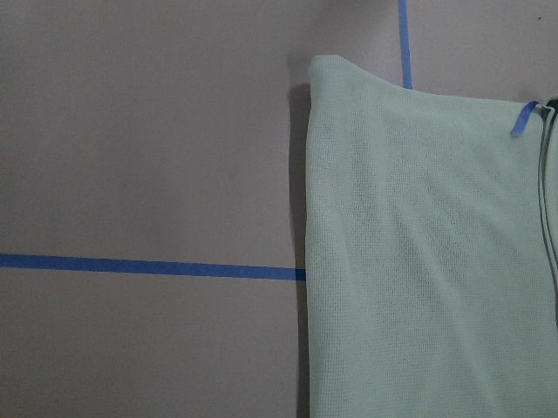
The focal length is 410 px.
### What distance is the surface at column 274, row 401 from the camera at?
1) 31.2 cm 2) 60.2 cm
1) 31.2 cm

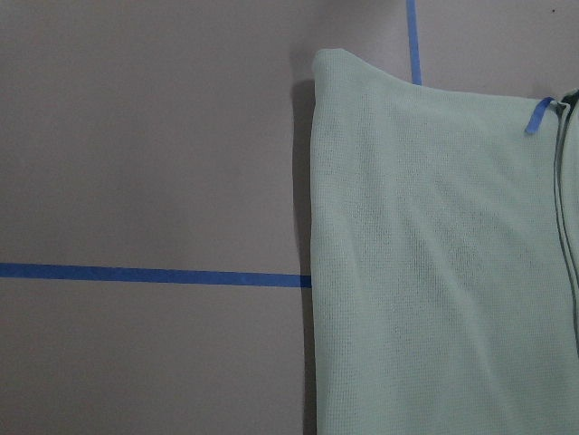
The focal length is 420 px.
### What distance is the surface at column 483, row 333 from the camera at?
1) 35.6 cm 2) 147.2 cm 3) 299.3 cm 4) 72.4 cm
1) 35.6 cm

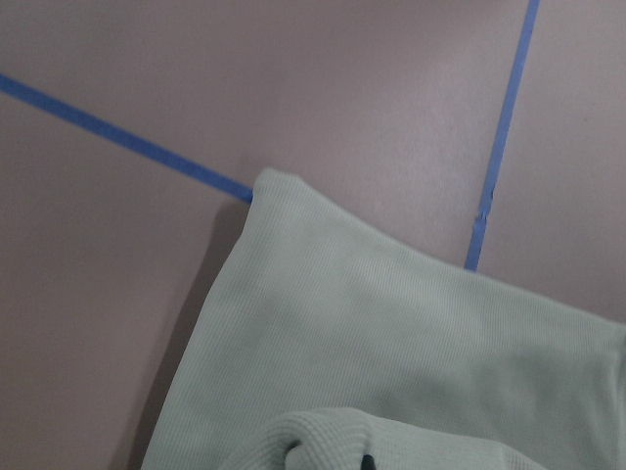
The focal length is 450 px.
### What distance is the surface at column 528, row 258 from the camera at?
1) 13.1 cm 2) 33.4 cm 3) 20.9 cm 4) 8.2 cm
2) 33.4 cm

